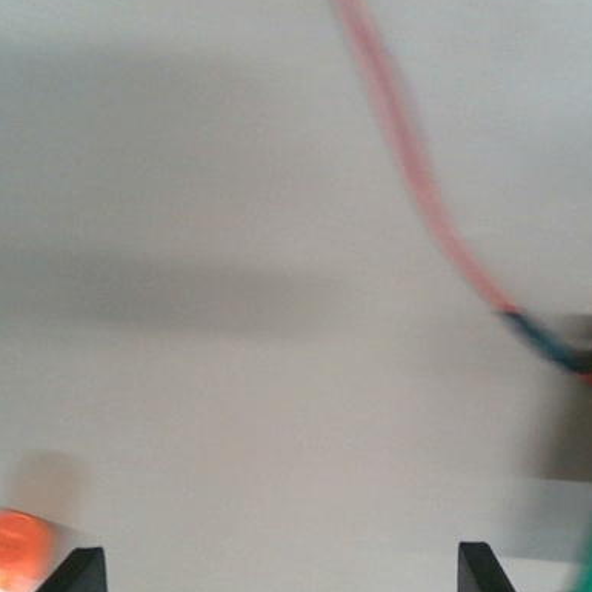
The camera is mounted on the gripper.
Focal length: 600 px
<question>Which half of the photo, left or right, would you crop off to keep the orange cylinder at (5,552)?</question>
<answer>Right.</answer>
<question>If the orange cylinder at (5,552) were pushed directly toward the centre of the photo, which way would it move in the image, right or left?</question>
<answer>Right.</answer>
